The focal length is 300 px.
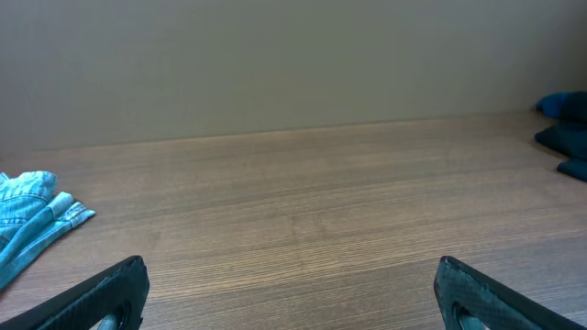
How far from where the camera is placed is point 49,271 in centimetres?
31.1

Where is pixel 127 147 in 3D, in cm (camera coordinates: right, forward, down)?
(-31.6, 56.4, -3.6)

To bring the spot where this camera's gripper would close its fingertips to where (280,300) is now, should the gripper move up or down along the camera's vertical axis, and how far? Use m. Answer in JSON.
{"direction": "down", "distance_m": 0.094}

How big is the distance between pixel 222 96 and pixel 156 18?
0.538 ft

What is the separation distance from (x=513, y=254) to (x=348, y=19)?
446mm

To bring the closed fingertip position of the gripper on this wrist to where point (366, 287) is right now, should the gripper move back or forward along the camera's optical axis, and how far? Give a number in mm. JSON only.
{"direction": "forward", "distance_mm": 198}

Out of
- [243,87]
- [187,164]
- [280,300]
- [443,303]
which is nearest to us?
[443,303]

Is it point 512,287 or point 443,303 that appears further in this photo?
point 512,287

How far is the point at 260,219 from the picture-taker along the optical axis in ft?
1.255

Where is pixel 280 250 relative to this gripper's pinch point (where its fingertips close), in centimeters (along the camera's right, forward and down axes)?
(-1.5, 24.1, 6.2)

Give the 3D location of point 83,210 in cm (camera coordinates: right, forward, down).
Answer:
(-27.9, 38.9, 5.9)

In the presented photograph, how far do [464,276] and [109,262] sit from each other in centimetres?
35.4

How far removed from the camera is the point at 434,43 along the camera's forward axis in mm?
596

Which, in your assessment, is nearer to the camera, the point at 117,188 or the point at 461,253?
the point at 461,253

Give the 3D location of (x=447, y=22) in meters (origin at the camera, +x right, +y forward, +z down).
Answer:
(0.300, 0.579, -0.282)

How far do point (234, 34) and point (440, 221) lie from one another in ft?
1.442

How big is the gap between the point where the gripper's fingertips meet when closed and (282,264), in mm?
236

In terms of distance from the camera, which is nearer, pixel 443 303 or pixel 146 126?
pixel 443 303

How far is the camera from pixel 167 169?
0.492 meters

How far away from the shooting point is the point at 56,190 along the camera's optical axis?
0.440 meters

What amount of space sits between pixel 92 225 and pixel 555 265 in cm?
53.8

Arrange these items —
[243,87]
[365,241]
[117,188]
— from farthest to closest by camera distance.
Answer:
1. [243,87]
2. [117,188]
3. [365,241]

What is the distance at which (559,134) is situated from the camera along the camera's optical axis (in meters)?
0.534

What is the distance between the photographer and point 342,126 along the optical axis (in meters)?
0.645

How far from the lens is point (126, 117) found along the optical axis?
554 millimetres

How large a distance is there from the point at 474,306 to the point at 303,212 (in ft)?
1.058

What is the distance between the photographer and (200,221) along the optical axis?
14.93 inches
